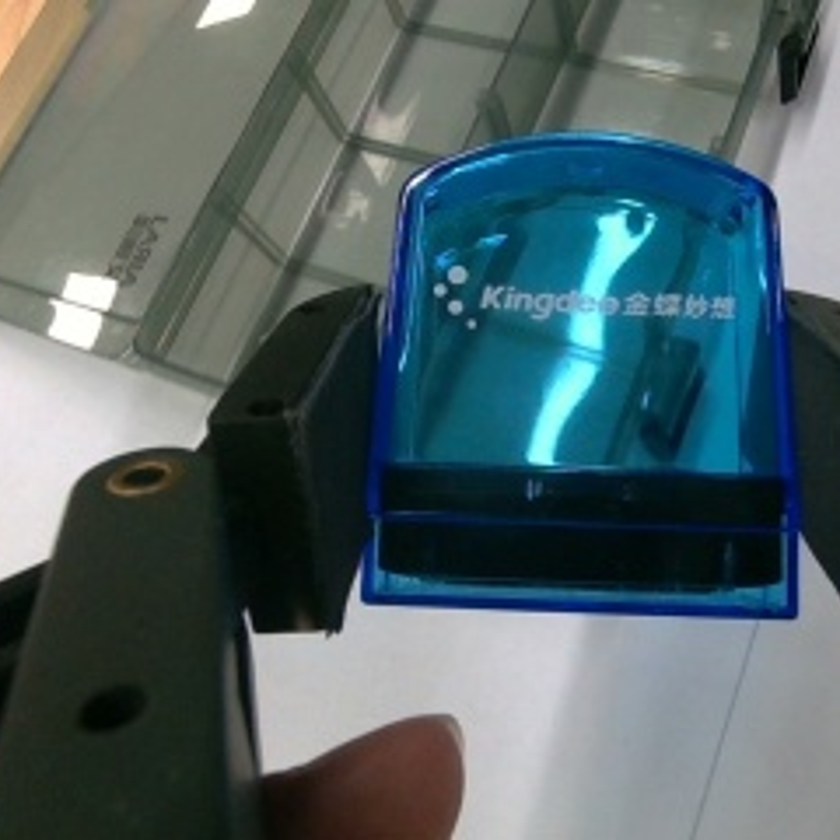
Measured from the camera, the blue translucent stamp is 0.092 metres away.
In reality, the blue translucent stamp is 0.051 metres wide.
